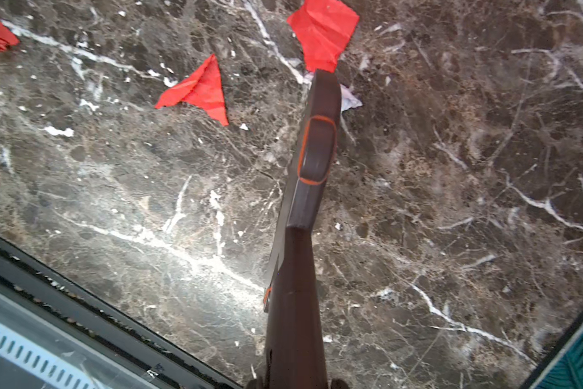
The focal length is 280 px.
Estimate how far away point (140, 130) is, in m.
0.312
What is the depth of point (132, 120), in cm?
31.0
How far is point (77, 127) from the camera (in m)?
0.310
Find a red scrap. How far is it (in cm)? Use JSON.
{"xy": [323, 22], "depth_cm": 28.9}
